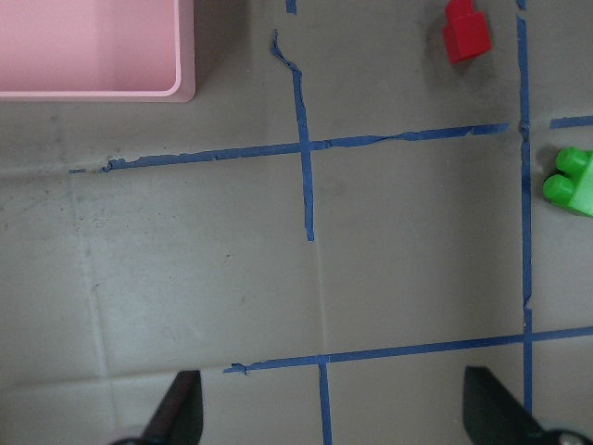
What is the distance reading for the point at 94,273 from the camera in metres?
0.470

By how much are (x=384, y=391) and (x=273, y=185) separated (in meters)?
0.271

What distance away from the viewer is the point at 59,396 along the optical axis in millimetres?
488

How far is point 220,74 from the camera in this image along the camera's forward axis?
44.4 cm

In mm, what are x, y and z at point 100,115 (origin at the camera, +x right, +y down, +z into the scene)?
(-210, -109, 446)

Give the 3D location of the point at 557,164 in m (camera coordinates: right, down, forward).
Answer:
(0.271, -0.059, 0.455)

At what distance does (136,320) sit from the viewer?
1.569 ft

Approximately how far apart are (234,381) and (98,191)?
26.0 centimetres

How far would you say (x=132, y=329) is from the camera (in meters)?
0.479

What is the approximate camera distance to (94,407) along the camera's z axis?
491mm

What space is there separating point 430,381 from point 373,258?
0.535 feet

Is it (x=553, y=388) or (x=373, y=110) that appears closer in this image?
(x=373, y=110)

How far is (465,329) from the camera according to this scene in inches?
19.34

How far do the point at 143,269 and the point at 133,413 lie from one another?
171 millimetres

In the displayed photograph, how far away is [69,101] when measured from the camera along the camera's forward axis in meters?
0.442

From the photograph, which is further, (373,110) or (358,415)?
(358,415)

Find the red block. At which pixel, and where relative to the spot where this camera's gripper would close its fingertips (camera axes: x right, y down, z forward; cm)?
(466,32), offset (14.9, -24.2, 25.7)

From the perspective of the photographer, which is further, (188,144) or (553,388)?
(553,388)
